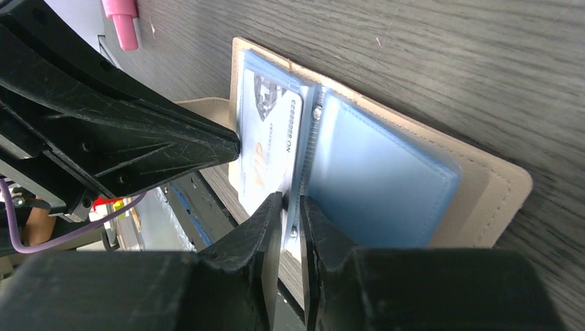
fingertips to the white credit card marked VIP under 0.8 inches?
Answer: no
Left or right of the gripper: the pink marker?
Answer: left
